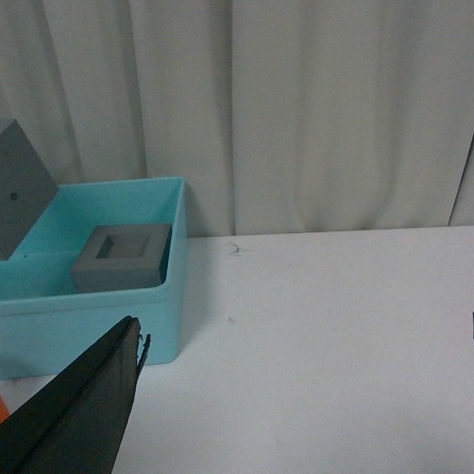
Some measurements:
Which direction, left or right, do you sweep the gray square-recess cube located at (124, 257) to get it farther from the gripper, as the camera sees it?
left
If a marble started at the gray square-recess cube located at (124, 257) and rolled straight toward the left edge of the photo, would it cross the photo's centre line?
no
